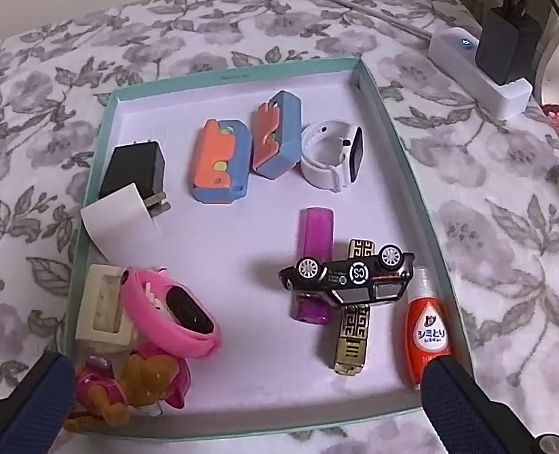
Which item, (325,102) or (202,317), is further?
(325,102)

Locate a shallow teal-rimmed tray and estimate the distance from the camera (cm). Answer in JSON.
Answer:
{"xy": [401, 190], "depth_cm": 29.9}

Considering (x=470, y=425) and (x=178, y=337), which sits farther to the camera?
(x=178, y=337)

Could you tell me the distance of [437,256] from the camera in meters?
0.25

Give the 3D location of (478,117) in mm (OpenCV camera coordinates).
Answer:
(188, -102, 351)

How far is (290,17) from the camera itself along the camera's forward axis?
45.2cm

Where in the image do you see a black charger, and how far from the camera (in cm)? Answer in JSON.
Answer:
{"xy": [134, 169], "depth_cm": 29.3}

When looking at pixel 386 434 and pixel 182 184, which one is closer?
pixel 386 434

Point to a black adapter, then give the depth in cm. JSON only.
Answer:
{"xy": [506, 41], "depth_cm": 29.9}

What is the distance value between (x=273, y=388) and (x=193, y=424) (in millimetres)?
52

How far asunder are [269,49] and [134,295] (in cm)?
31.4

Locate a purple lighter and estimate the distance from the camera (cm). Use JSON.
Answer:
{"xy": [316, 244], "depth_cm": 27.3}

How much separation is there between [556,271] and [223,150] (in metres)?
0.27

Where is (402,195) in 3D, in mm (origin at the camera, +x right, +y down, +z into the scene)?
(90, -23, 297)

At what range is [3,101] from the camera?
0.41 meters

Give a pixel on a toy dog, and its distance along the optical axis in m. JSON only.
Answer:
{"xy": [129, 383], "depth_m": 0.199}

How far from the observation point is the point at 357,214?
0.29 m

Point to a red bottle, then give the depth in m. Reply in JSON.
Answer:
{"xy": [426, 332], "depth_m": 0.224}

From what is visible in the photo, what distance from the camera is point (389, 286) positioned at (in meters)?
0.21

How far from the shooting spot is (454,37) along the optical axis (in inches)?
14.96

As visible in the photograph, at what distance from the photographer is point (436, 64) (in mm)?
399

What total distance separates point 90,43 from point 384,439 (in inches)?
20.83

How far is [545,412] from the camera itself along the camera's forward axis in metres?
0.21
